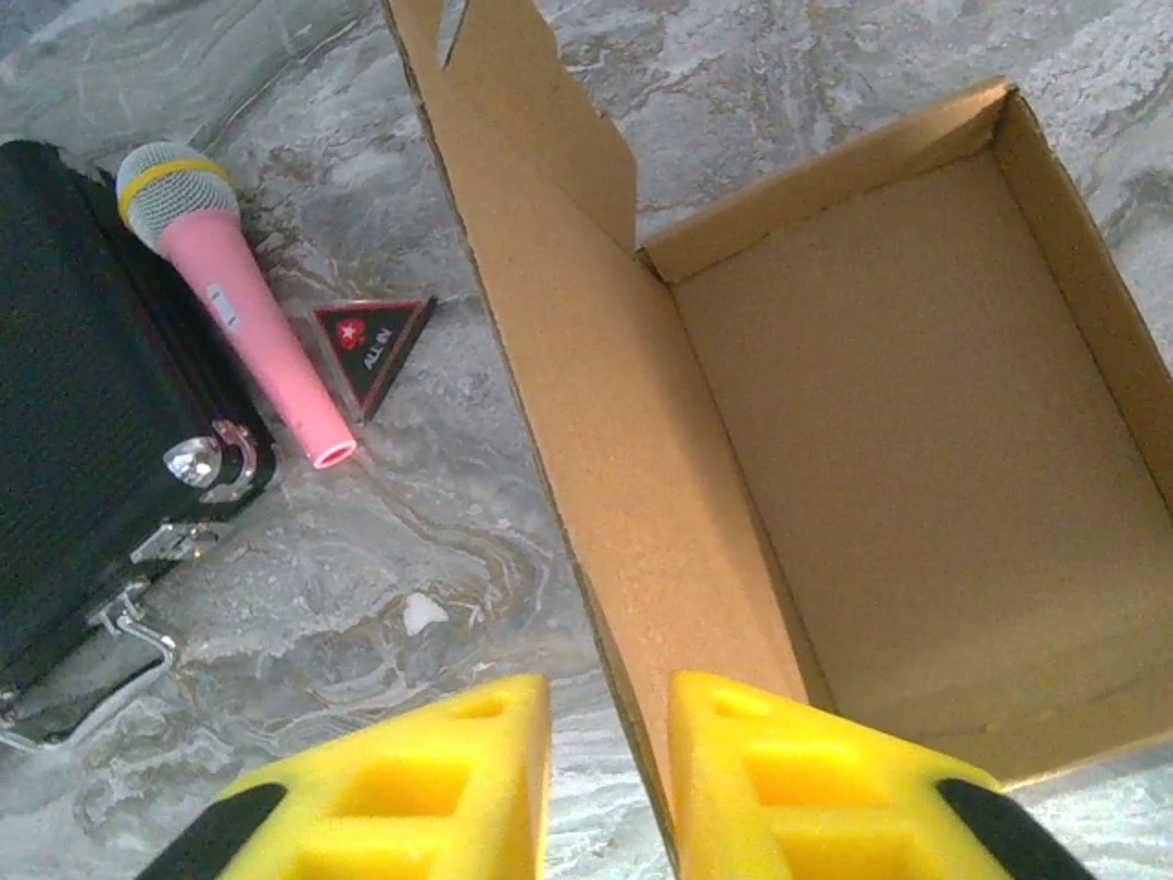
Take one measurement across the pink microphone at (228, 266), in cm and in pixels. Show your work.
True size ≈ 15.5 cm
Opposite edges: (137, 149), (342, 413)
Size in the image = √((342 - 137)² + (413 - 149)²) = 334 px
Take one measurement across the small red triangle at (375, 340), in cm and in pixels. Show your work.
True size ≈ 4.8 cm
Opposite edges: (373, 303), (381, 406)
Size in the image = √((381 - 373)² + (406 - 303)²) = 103 px
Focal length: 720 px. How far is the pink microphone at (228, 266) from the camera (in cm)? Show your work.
Depth = focal length · true size / size in the image = 720 · 15.5 / 334 = 33.4 cm
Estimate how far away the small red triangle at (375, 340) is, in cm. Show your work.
Depth = focal length · true size / size in the image = 720 · 4.8 / 103 = 33.6 cm
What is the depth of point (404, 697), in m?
0.33
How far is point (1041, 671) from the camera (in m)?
0.26
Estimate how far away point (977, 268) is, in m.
0.28
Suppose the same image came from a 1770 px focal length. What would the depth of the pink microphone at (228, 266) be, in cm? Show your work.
Depth = focal length · true size / size in the image = 1770 · 15.5 / 334 = 82.1 cm
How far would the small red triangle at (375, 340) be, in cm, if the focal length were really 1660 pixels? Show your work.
Depth = focal length · true size / size in the image = 1660 · 4.8 / 103 = 77.4 cm
